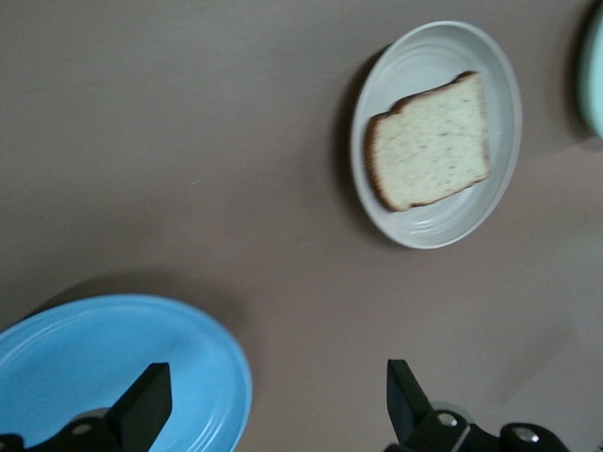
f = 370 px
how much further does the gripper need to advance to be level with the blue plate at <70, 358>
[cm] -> 8.5 centimetres
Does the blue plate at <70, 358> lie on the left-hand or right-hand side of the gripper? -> Left
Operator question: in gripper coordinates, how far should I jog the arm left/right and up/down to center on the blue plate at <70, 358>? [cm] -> 15.3 centimetres left, then 3.5 centimetres down
